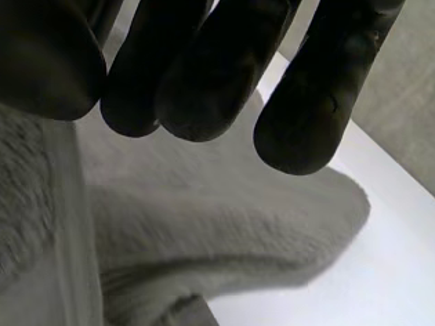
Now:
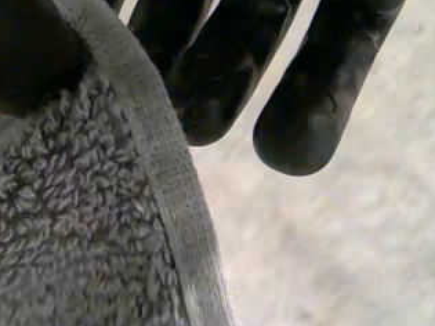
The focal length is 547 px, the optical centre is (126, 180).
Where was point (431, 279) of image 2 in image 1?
out of view
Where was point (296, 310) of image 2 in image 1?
out of view
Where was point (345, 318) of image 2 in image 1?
out of view
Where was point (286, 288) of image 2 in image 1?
out of view
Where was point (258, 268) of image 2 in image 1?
out of view
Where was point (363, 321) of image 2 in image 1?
out of view
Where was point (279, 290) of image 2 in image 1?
out of view
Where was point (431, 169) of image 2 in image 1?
out of view
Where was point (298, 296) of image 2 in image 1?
out of view
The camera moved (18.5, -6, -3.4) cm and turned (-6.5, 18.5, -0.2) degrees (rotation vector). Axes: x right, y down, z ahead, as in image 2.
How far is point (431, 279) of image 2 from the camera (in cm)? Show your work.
In image 1: out of view, so can't triangulate
Depth by eye ≈ 57.5 cm
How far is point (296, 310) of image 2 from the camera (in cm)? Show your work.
In image 1: out of view, so can't triangulate
Depth by eye ≈ 64.4 cm
